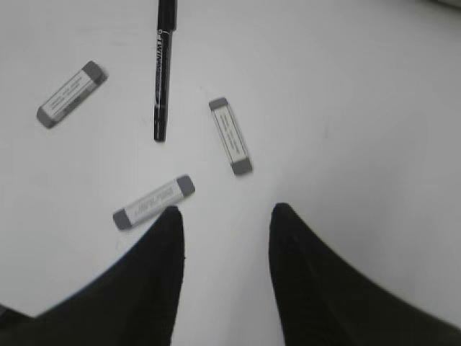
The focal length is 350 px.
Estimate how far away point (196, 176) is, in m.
0.28
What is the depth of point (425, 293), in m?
0.26
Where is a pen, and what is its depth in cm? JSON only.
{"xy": [160, 114], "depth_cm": 27.8}
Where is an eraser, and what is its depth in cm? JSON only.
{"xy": [90, 77], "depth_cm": 28.0}
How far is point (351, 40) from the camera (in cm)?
29.4
